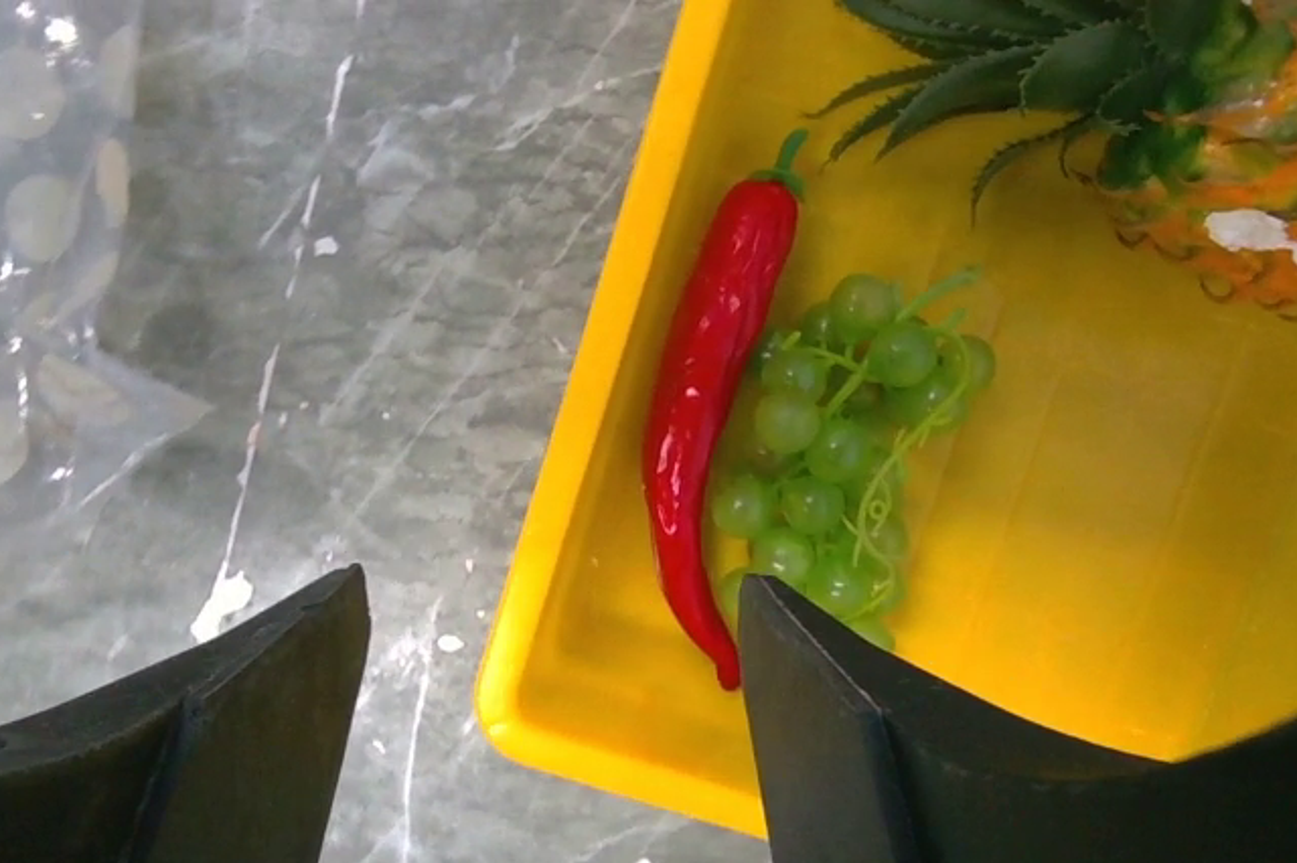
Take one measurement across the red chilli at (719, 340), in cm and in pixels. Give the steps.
Real size ≈ 14.0 cm
Edge pixels: (683, 628), (740, 182)
Apparent size = √((740 − 683)² + (628 − 182)²) = 450 px
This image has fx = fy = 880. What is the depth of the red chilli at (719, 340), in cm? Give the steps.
Distance from the camera = focal length × real size ÷ apparent size = 880 × 14.0 ÷ 450 = 27.4 cm
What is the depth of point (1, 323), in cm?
30.6
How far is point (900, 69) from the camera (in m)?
0.264
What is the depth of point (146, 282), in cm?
30.2
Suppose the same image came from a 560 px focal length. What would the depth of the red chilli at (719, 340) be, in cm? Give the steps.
Distance from the camera = focal length × real size ÷ apparent size = 560 × 14.0 ÷ 450 = 17.4 cm
